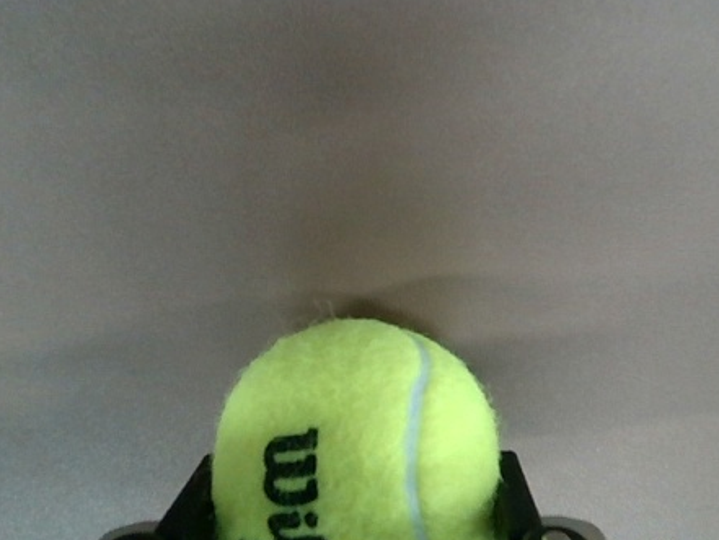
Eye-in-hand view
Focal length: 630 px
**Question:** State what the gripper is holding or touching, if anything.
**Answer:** The gripper is holding a yellow-green tennis ball between its fingers.

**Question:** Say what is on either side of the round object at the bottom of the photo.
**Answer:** black gripper fingers

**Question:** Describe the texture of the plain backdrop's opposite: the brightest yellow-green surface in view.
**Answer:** fuzzy, felt-like

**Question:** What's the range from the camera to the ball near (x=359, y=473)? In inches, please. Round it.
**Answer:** 4

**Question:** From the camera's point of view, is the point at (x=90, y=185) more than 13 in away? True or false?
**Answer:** False.

